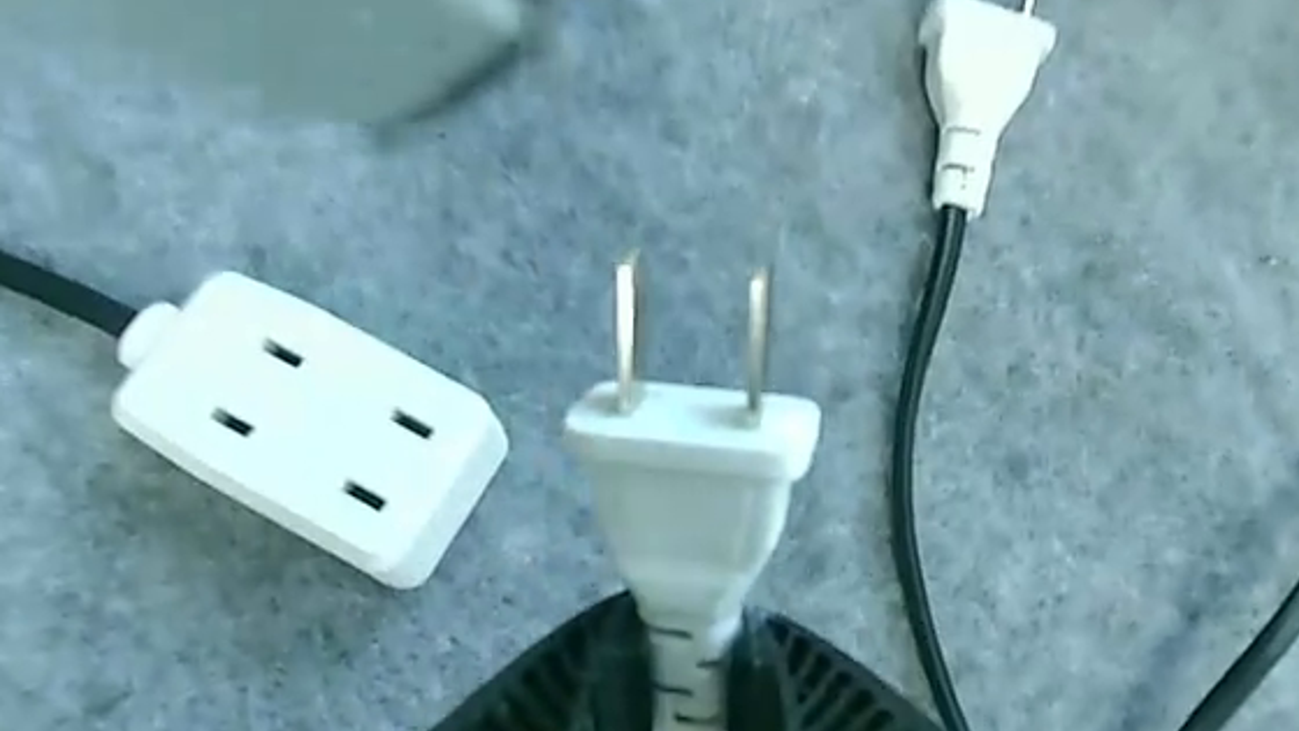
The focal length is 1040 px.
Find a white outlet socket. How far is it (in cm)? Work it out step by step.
Position in the image: (307, 456)
Edges: (132, 322), (469, 509)
Apparent span = √((469 − 132)² + (509 − 322)²) = 385 px
Real span ≈ 5.7 cm
Depth = focal length × real span ÷ apparent span = 1040 × 5.7 ÷ 385 = 15.4 cm
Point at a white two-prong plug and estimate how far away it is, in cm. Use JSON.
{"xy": [692, 456], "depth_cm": 9.7}
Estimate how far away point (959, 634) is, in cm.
17.5
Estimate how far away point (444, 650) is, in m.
0.163
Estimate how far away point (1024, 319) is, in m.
0.189
